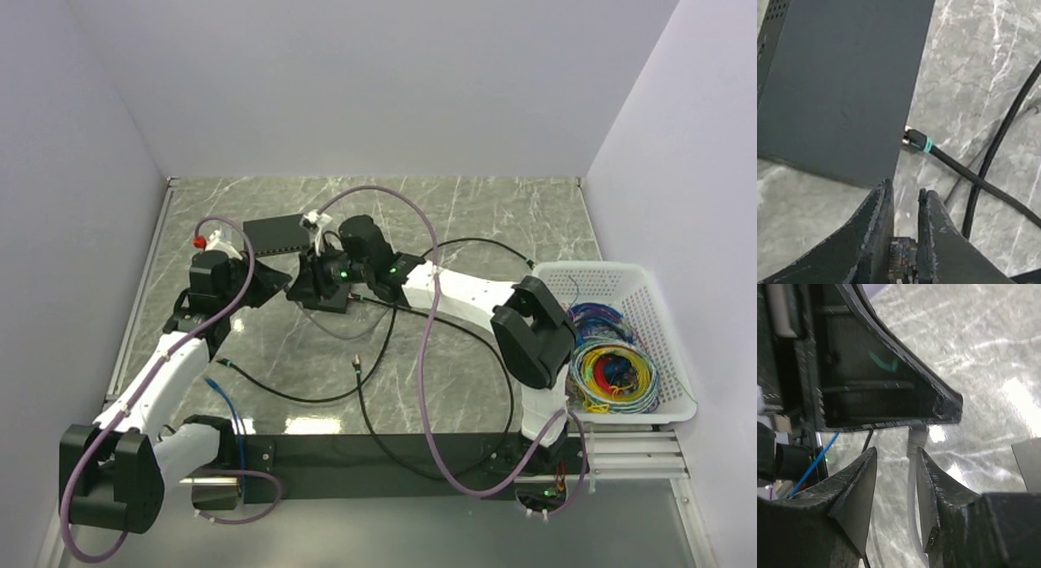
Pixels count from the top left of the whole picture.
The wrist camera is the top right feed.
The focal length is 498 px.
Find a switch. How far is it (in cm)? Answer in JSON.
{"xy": [843, 41], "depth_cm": 28.3}
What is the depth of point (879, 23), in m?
0.30
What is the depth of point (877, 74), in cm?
30.2
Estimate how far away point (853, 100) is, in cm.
29.0
